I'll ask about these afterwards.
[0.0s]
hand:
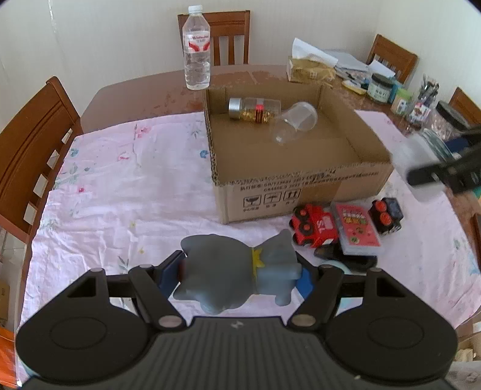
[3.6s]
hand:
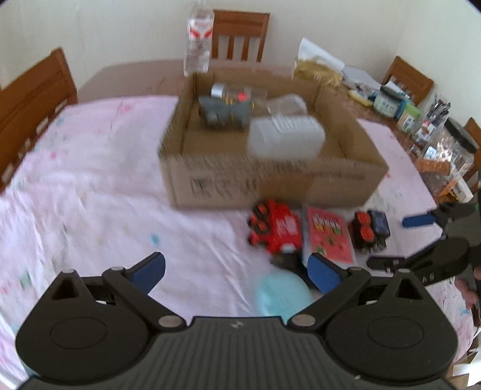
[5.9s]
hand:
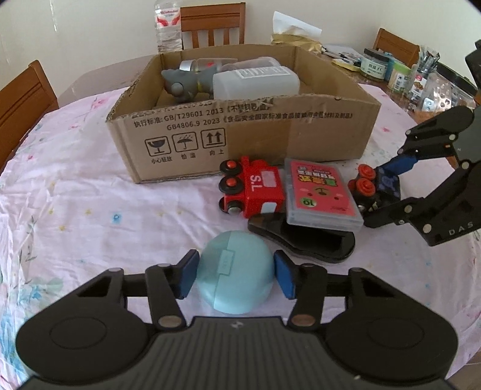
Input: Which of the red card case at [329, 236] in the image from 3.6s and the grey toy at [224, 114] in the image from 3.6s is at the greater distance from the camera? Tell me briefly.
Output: Looks like the grey toy.
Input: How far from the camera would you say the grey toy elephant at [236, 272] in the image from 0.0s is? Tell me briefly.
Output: 4.7 inches, roughly.
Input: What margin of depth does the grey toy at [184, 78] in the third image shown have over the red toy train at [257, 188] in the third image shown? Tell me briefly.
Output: I'd say 3.3 inches.
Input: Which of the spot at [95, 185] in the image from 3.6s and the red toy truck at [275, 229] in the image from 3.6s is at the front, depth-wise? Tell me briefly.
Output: The red toy truck at [275, 229] in the image from 3.6s is closest.
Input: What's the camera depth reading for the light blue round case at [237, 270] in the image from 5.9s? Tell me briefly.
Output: That's 5.1 inches.
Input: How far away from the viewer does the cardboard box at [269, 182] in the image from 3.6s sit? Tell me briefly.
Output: It's roughly 8.8 inches from the lens.
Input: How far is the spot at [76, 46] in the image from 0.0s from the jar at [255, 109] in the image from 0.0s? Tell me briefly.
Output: Around 50.0 inches, point to point.
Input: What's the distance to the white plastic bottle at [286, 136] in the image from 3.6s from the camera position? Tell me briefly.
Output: I'd say 9.2 inches.
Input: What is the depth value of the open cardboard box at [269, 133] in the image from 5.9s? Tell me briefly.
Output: Around 7.4 inches.
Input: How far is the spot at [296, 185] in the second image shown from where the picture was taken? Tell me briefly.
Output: Approximately 9.0 inches.
